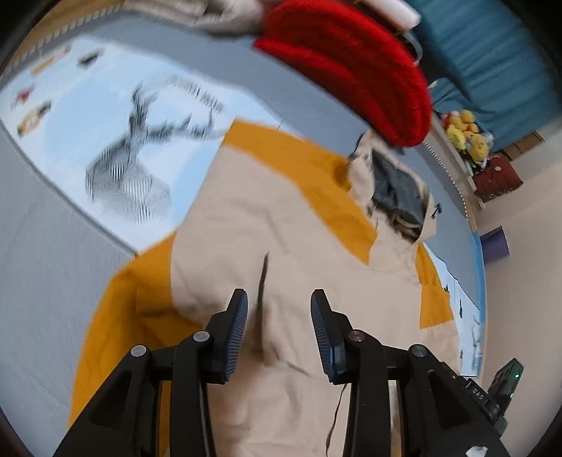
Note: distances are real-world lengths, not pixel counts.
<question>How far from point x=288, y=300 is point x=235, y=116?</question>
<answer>28 cm</answer>
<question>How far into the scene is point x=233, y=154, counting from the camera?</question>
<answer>23 cm</answer>
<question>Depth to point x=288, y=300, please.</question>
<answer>22 cm</answer>
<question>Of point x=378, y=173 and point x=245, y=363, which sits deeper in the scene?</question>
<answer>point x=378, y=173</answer>
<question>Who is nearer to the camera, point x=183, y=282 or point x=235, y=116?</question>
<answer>point x=183, y=282</answer>
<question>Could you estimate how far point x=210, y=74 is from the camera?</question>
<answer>31 cm</answer>
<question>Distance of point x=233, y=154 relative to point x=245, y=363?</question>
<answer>23 cm</answer>
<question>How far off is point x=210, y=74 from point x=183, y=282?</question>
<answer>38 cm</answer>
